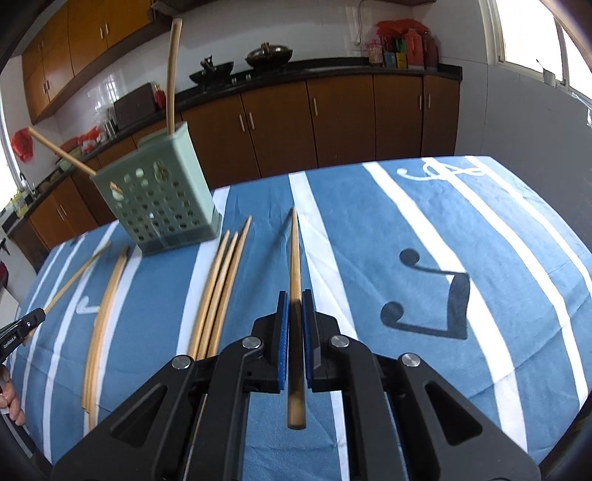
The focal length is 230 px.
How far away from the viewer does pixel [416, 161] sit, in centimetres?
About 37 centimetres

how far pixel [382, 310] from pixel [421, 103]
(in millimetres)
About 1592 millimetres

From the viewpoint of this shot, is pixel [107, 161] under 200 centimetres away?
Yes

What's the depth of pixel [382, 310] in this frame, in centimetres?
About 18 centimetres

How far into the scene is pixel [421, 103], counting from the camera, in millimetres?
About 1163 millimetres

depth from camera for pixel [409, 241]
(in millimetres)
About 231 millimetres

